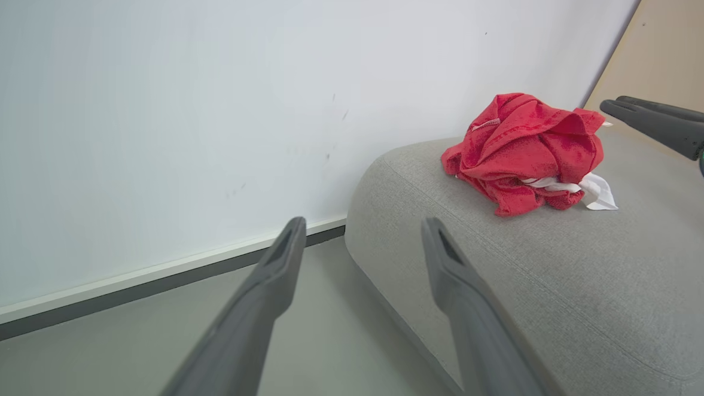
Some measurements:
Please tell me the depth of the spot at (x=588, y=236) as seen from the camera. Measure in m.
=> 0.374
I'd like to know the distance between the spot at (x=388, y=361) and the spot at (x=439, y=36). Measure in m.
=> 0.688
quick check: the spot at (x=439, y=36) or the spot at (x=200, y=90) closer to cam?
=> spot at (x=200, y=90)
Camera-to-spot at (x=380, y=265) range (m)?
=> 0.521
